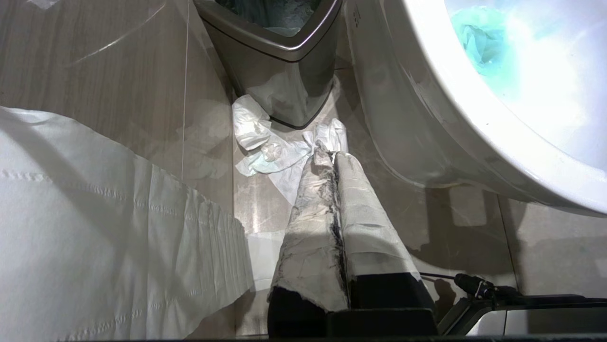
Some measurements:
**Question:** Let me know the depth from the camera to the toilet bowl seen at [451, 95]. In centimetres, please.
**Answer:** Estimated at 24.9 cm.

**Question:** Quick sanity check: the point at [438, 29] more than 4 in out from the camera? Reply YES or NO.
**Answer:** YES

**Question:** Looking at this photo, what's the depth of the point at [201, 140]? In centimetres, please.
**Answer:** The depth is 53.4 cm.

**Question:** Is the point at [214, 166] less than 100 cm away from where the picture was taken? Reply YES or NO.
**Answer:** YES

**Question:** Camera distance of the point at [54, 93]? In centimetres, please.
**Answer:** Around 23.6 cm.

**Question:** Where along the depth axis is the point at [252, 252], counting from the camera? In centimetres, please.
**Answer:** The depth is 66.9 cm.

